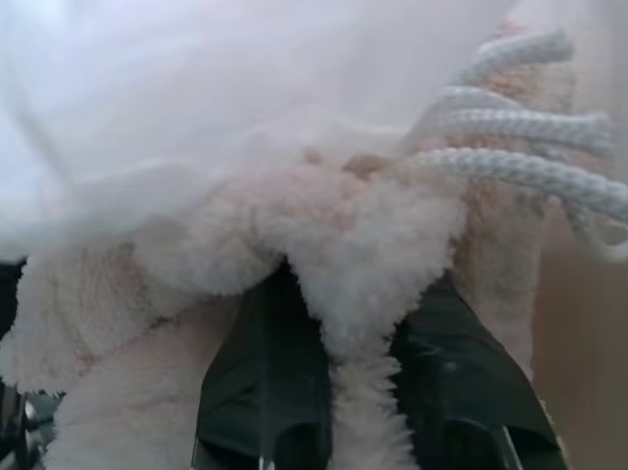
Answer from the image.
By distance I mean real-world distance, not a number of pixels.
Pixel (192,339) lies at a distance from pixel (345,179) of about 39 mm.
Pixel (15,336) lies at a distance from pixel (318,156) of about 82 mm.
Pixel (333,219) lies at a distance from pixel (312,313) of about 12 mm.
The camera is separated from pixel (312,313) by 64 mm.
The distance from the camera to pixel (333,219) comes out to 62 mm.
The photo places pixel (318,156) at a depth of 68 mm.
